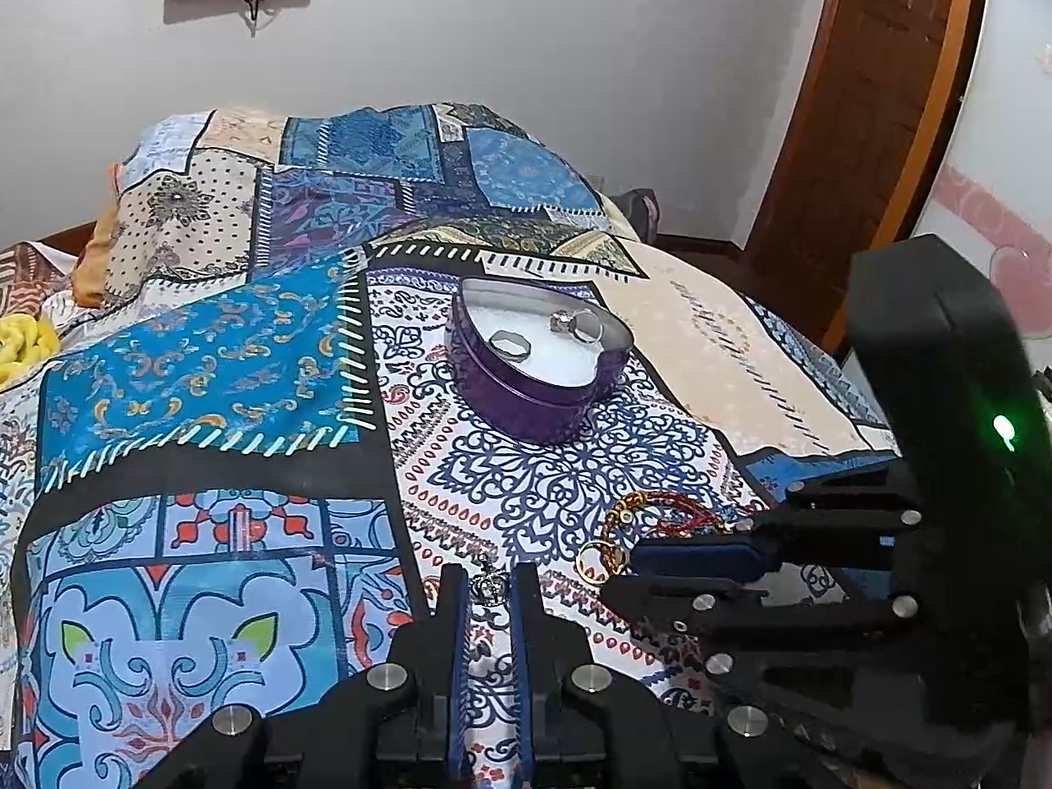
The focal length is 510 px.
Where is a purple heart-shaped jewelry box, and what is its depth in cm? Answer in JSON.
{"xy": [533, 410], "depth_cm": 22.4}
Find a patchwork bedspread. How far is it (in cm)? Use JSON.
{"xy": [246, 466], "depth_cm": 19.5}
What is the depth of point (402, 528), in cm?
19.9
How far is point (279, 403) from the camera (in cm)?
23.1
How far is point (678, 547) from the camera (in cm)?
17.2
